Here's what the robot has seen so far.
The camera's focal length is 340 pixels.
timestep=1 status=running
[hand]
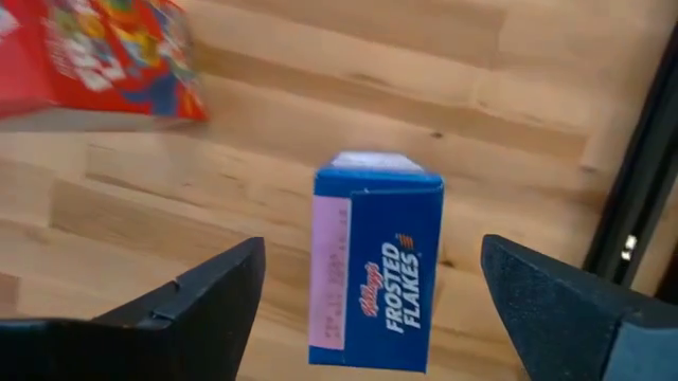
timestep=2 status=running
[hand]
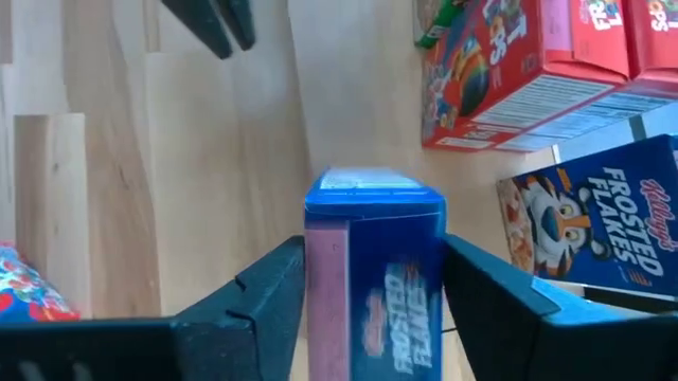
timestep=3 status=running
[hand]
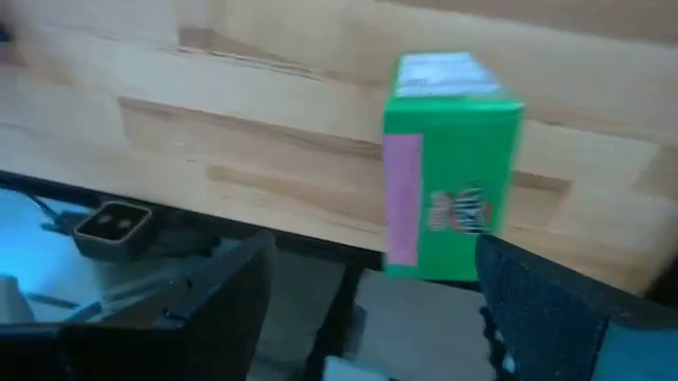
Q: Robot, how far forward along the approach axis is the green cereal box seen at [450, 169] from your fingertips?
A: Depth-wise, along the approach, the green cereal box seen at [450, 169] lies in front of the fingers by 1 centimetre.
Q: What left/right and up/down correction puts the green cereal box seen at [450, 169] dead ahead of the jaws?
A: Lining up the fingers on the green cereal box seen at [450, 169] means moving them 2 centimetres right and 2 centimetres up.
